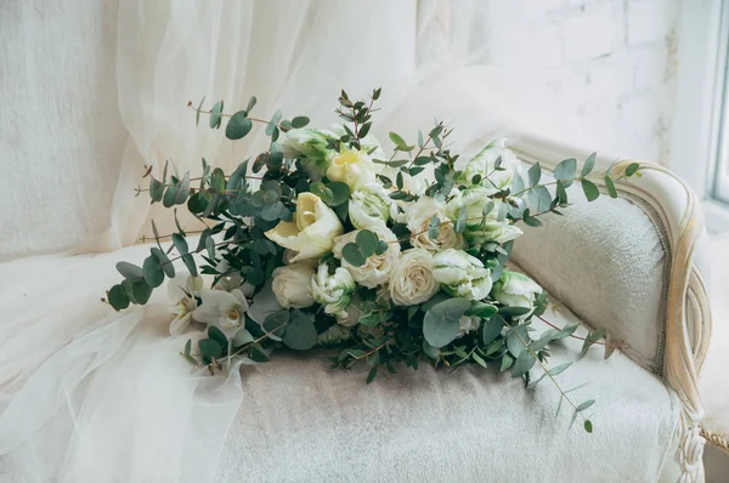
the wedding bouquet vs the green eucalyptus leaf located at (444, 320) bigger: wedding bouquet
